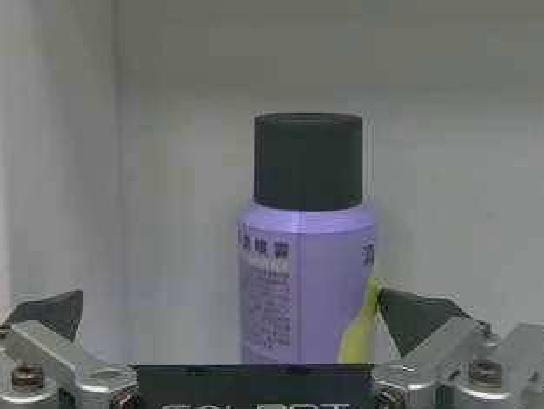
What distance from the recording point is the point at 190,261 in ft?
0.84

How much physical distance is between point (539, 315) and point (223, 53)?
0.455 feet

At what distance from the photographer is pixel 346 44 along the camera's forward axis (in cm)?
22.8

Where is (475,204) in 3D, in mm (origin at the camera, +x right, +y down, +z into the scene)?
(66, -1, 234)

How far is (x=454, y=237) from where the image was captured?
238 mm

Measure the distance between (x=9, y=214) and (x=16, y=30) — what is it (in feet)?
0.17

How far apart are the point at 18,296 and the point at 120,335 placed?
7.7cm

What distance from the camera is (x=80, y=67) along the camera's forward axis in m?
0.22

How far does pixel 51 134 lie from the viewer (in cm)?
20.3

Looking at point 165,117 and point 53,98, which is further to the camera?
point 165,117

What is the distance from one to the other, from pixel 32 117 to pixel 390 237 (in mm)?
127

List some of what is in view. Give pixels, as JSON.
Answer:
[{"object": "purple shampoo bottle", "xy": [305, 244]}]

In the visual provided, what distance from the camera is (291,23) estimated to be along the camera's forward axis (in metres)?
0.23

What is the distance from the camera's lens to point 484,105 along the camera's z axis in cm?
22.6

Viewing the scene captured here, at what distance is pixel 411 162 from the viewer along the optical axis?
0.769 feet

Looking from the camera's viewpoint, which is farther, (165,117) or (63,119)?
(165,117)

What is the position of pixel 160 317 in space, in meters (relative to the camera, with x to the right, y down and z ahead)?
(-0.044, 0.043, 0.264)
